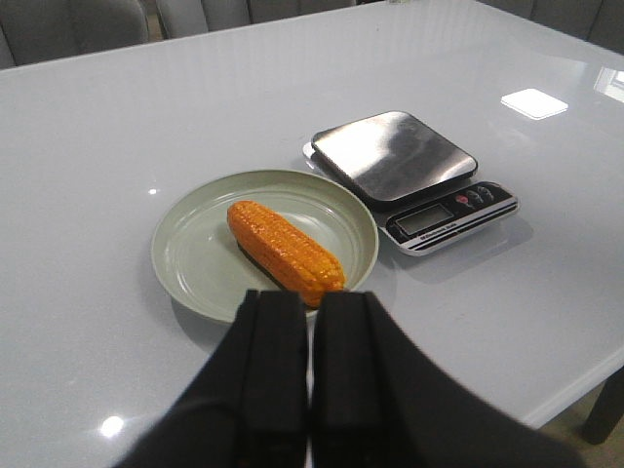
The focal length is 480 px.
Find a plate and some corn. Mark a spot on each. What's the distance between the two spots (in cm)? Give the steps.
Plate: at (202, 268), depth ≈ 41.7 cm
Corn: at (285, 251), depth ≈ 38.3 cm
Gap in the image plane ≈ 7.6 cm
Depth gap = 41.7 - 38.3 = 3.4 cm
Distance = √(gap in the image plane² + depth gap²) = √(7.6² + 3.4²) = 8.3 cm
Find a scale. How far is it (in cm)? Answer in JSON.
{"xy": [404, 170], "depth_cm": 48.5}
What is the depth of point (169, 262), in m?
0.411
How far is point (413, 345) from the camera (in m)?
0.089
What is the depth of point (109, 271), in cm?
42.7
